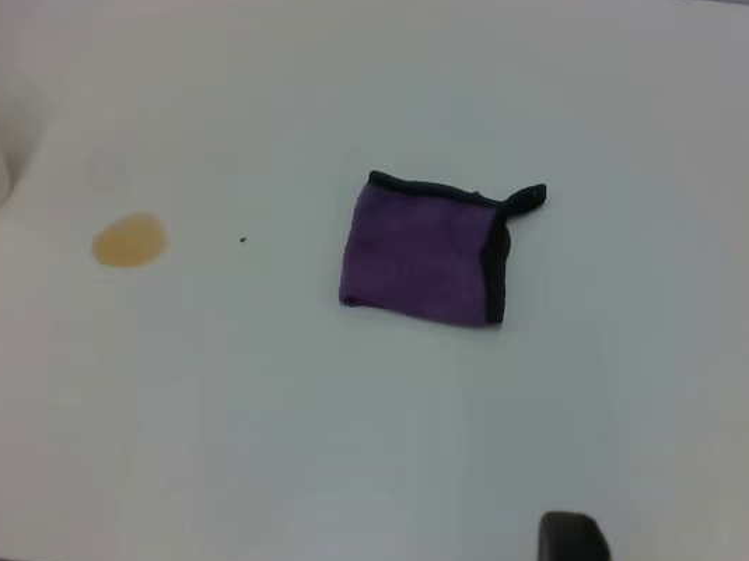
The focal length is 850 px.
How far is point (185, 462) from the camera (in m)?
0.507
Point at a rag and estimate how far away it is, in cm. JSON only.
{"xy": [426, 251], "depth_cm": 58.6}
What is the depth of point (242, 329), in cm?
55.8
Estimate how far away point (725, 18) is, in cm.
74.1
